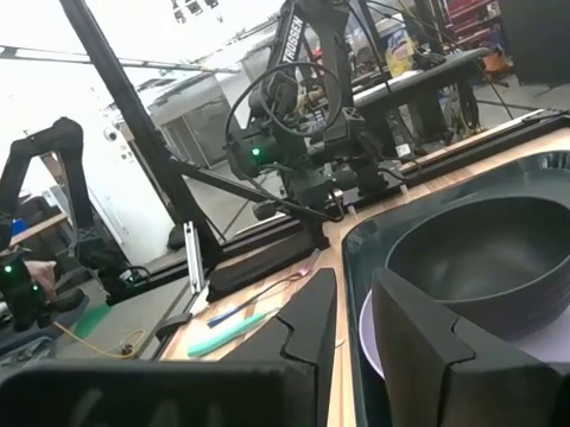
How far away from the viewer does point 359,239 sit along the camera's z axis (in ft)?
1.963

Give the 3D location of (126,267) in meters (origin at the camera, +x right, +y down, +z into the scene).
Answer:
(-0.364, 0.125, 0.923)

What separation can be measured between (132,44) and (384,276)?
16.096 feet

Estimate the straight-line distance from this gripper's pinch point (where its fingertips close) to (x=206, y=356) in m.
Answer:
0.450

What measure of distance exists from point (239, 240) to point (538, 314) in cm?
68.5

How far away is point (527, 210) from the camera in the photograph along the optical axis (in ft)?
1.065

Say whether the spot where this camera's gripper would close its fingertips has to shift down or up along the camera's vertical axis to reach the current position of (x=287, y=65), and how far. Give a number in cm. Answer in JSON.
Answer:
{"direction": "up", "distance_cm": 26.0}

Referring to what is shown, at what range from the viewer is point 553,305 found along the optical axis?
236mm

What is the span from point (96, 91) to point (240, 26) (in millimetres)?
1715

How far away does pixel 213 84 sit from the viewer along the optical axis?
4650mm

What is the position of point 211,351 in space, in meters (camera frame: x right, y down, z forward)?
(-0.094, 0.181, 0.511)

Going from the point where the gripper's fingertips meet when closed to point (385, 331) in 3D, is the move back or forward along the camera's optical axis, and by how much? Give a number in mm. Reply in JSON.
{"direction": "back", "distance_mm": 21}

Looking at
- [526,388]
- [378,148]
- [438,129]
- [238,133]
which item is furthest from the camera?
[438,129]

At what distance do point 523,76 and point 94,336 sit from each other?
5166 millimetres

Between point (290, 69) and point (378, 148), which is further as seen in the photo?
point (378, 148)

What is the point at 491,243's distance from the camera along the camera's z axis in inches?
13.59

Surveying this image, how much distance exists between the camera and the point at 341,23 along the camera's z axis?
696 mm

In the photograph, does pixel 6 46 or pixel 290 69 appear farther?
pixel 6 46

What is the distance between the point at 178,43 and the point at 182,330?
14.532 feet

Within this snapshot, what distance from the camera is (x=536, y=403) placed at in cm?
3.7

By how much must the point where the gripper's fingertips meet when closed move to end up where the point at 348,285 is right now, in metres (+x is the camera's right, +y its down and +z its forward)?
(0.060, 0.070, 0.370)

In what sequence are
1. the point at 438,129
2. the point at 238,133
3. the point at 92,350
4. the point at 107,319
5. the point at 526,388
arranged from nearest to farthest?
1. the point at 526,388
2. the point at 238,133
3. the point at 438,129
4. the point at 92,350
5. the point at 107,319

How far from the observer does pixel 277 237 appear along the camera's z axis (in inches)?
32.21

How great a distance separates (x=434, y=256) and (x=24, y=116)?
457.4 cm

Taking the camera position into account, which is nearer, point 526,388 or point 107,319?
point 526,388

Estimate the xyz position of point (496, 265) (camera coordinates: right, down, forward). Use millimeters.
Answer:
(193, 47, 335)

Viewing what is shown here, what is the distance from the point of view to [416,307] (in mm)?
77
